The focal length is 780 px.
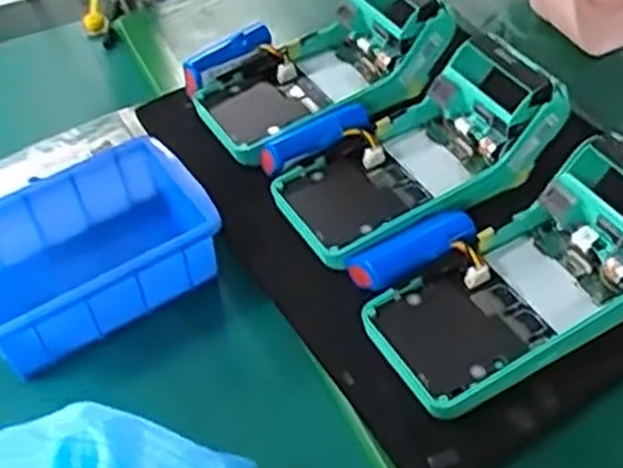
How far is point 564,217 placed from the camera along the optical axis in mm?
416

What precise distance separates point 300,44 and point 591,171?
0.709 ft

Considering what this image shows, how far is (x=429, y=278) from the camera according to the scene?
415 millimetres

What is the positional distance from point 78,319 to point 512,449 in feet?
0.76

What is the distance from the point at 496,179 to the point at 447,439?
0.17m

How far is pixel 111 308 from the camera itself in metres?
0.42

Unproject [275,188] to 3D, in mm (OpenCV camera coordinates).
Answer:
(-21, -27, 461)

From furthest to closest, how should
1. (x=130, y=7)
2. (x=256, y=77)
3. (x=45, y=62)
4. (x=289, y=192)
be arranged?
(x=130, y=7), (x=45, y=62), (x=256, y=77), (x=289, y=192)

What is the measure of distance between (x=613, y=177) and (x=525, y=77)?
0.08 metres

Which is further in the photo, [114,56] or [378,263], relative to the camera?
[114,56]

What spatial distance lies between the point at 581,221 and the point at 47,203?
305 mm

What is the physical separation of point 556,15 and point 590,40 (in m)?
0.03

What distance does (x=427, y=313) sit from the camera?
40.7 centimetres

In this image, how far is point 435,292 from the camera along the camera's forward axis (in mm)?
414

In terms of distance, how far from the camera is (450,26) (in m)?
0.51

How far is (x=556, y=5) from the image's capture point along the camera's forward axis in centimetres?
56.2

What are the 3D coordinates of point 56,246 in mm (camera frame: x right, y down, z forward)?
(-160, 8, 487)

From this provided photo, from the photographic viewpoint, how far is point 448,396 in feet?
1.21

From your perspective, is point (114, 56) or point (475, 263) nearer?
point (475, 263)

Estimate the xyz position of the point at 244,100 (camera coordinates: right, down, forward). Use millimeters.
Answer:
(-45, -88, 519)

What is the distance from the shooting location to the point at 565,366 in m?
0.40

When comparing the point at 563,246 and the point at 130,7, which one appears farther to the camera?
the point at 130,7

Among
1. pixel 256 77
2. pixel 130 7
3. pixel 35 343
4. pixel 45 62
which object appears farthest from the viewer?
pixel 130 7
